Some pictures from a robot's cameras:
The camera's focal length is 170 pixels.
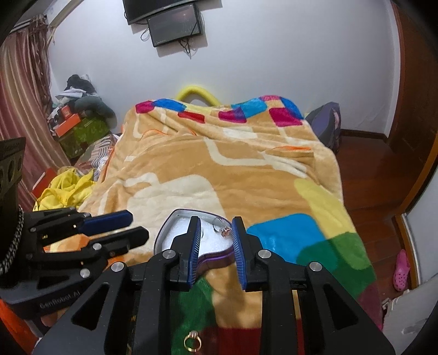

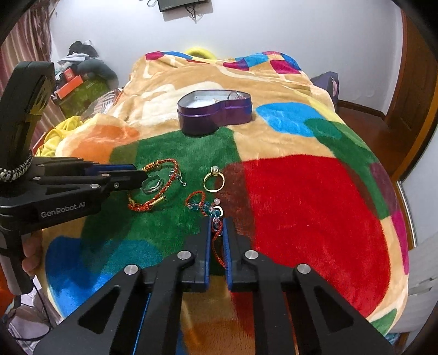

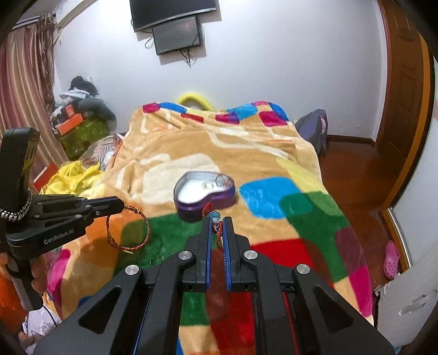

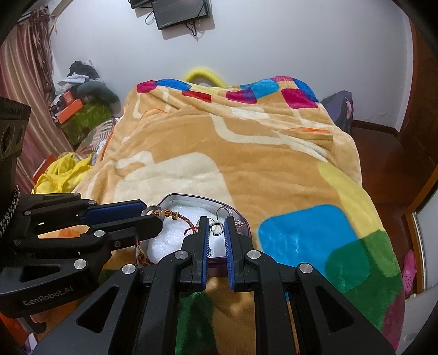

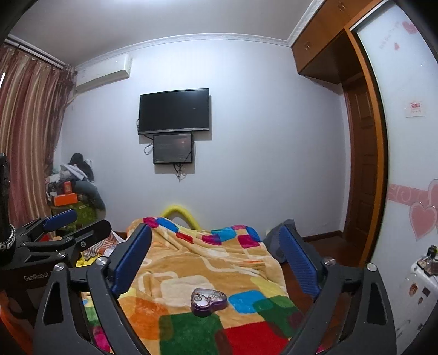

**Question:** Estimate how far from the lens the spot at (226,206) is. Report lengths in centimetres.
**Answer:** 170.7

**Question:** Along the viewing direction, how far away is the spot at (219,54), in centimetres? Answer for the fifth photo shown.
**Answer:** 152.1

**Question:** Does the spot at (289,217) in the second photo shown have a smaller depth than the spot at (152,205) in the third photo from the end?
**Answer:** Yes.

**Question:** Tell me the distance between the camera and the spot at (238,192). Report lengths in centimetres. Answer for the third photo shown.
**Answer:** 29.7

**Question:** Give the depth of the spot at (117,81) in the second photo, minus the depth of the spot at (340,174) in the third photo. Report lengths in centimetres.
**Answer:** 29.2

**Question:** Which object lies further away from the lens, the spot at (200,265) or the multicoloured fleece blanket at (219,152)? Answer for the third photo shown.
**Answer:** multicoloured fleece blanket at (219,152)

